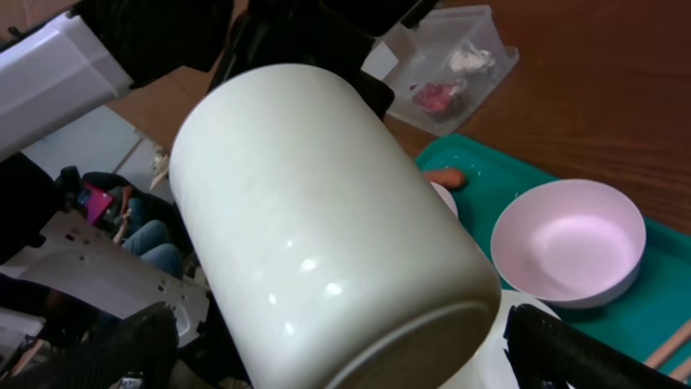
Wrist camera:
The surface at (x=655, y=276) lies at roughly 280mm from the camera.
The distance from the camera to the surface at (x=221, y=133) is 92mm.
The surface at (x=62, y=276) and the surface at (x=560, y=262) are 478mm apart.
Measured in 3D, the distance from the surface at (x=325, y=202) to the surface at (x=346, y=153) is 15mm.
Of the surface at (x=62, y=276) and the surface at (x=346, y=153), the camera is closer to the surface at (x=346, y=153).
